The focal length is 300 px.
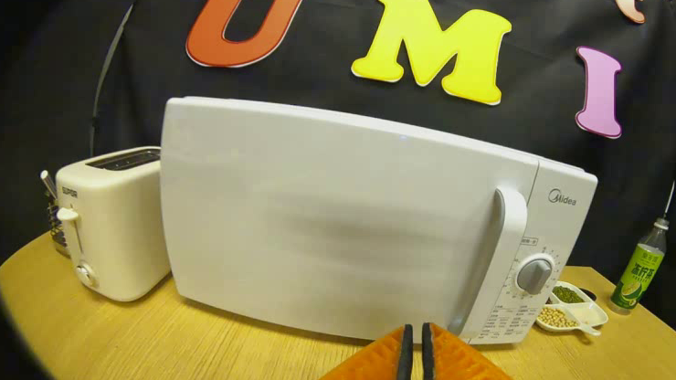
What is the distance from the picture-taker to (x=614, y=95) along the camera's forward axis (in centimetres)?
47.2

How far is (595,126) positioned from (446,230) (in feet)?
2.154

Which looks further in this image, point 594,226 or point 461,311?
point 594,226

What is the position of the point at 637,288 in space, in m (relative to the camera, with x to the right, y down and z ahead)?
(0.465, 0.184, 0.256)

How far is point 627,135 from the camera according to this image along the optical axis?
1.591 ft

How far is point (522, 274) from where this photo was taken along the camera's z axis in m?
0.210

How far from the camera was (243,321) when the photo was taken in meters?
0.284

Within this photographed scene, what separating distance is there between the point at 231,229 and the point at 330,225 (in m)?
0.090

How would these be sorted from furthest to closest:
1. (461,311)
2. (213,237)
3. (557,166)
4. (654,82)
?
1. (654,82)
2. (213,237)
3. (461,311)
4. (557,166)

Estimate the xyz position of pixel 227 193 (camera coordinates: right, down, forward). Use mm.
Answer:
(-93, 2, 231)

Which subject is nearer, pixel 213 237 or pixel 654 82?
pixel 213 237

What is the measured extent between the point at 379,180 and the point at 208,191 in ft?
0.473

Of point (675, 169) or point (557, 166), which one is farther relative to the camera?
point (675, 169)

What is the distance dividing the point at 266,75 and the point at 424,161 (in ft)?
1.716

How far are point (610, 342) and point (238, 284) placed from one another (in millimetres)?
493

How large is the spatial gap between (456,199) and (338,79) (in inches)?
19.05

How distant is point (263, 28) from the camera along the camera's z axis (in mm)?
568

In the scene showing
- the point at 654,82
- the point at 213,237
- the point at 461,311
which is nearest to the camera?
the point at 461,311

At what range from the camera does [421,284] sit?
226mm

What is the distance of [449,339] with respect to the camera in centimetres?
11.3

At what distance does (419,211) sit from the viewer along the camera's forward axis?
21.0 cm

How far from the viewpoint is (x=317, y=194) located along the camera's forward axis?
0.219 meters

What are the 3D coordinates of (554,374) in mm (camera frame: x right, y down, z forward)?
(223, 242, 198)
